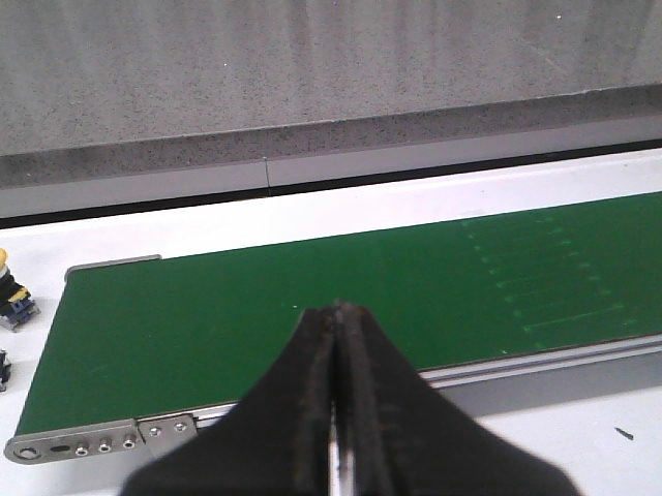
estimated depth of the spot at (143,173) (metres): 0.571
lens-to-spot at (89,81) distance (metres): 0.661
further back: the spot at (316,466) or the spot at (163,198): spot at (163,198)
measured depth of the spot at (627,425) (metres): 0.376
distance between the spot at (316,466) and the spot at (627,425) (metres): 0.397
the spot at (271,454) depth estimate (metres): 0.062
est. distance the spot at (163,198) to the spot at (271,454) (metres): 0.580
